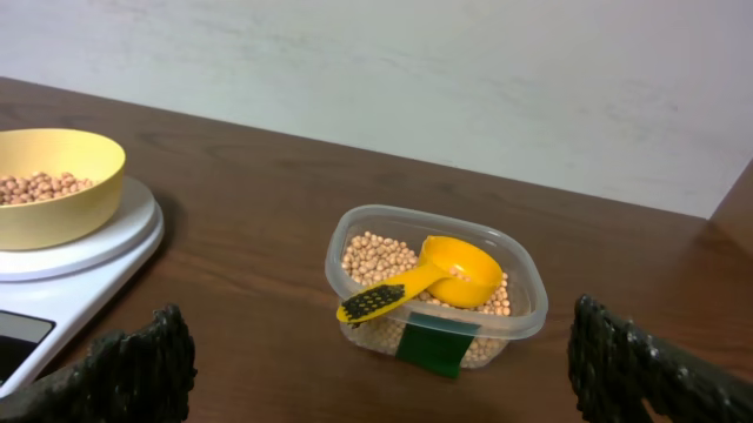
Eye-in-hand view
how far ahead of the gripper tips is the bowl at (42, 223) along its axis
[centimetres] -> 14.7 centimetres.
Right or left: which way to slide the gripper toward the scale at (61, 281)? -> Left.
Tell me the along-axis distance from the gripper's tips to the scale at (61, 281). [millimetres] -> 146 millimetres.
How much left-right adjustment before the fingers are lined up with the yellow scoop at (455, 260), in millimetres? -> Right by 65 millimetres.
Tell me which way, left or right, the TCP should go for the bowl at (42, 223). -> Left.
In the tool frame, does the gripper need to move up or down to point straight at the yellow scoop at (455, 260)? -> Down.
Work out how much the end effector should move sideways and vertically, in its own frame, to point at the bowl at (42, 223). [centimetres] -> Left by 21.6 centimetres; down by 4.0 centimetres.
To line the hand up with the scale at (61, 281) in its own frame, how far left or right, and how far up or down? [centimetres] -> Left by 21.8 centimetres; down by 8.4 centimetres.
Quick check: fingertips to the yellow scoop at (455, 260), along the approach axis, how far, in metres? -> 0.191 metres.
